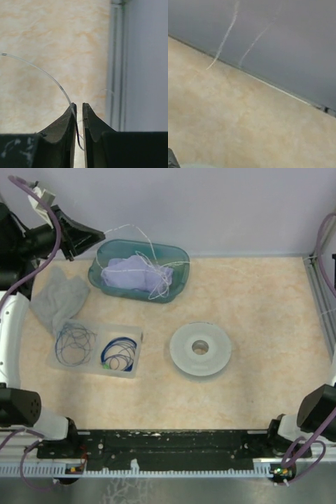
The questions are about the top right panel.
pixel (305, 49)–pixel (279, 109) distance (cm)	17
pixel (332, 86) vs pixel (224, 98) farther	pixel (332, 86)
depth of pixel (279, 109) (cm)	89
lens-to-pixel (281, 3) distance (cm)	90
pixel (281, 3) to pixel (185, 72) straight line (cm)	27
spatial distance pixel (297, 140) to pixel (332, 86) (cm)	22
pixel (305, 49) depth estimate (cm)	95
